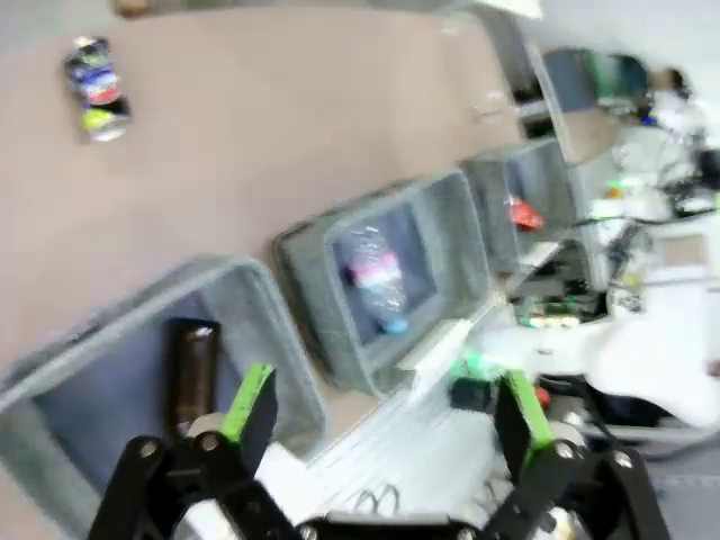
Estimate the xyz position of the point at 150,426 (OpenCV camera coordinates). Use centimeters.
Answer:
(-22.1, 15.9, 37.1)

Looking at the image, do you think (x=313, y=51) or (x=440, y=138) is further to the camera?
(x=440, y=138)

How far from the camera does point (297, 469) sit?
39.2 centimetres

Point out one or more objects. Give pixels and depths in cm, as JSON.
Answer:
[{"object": "black can", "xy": [96, 89], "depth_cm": 31.3}, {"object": "red can", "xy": [523, 215], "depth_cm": 79.2}]

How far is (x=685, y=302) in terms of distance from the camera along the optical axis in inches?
58.86

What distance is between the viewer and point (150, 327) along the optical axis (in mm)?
380

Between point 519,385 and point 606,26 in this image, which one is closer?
point 519,385

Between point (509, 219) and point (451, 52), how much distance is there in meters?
0.380

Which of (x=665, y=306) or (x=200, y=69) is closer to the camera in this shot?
(x=200, y=69)

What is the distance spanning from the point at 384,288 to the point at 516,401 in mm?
413

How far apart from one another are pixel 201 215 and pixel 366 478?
0.596m

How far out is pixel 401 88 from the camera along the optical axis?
0.641 m

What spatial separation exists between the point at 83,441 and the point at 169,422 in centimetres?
9.8

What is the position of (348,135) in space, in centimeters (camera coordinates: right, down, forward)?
(-1.7, -20.2, 56.5)

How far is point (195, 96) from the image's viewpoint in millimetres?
422

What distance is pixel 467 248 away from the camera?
0.622 m

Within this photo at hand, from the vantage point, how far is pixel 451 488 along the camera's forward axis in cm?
92.1

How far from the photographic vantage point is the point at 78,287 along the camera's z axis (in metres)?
0.339
